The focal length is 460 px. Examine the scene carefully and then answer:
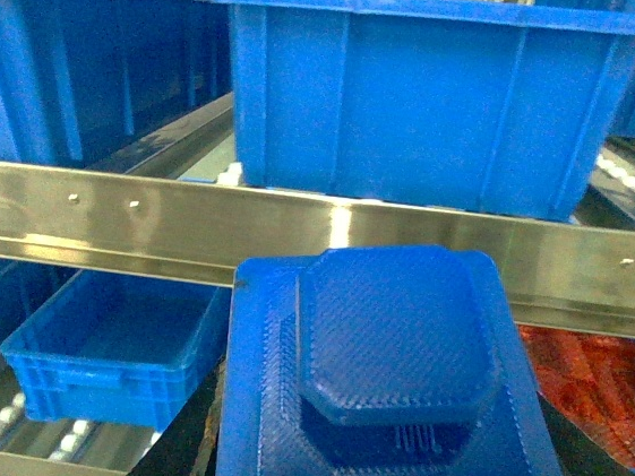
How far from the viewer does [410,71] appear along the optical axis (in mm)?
361

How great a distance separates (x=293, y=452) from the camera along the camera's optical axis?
59 millimetres

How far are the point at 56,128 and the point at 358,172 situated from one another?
0.885ft

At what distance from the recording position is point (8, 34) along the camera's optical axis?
1.196ft

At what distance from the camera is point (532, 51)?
344mm

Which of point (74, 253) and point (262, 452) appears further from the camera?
point (74, 253)

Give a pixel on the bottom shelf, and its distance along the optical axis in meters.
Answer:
(16, 466), 0.747 meters

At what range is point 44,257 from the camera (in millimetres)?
411

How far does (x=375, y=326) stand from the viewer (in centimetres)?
6.5

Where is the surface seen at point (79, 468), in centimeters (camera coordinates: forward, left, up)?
(72.9, 38.9, -37.9)

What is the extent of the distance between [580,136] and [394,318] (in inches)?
14.77

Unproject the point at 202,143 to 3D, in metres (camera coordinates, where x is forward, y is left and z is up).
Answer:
(0.556, 0.139, 0.114)

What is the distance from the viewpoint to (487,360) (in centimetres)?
6.3

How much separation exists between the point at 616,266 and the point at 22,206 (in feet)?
1.65

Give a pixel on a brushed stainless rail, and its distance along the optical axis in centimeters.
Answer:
[118, 217], 39.7 centimeters

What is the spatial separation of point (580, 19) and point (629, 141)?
0.60 metres

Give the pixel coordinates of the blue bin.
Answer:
(106, 360)

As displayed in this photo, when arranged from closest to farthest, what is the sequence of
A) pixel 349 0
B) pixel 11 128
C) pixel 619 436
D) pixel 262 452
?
pixel 262 452 → pixel 349 0 → pixel 11 128 → pixel 619 436

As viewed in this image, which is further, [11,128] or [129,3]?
[129,3]

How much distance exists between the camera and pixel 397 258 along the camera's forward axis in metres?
0.07
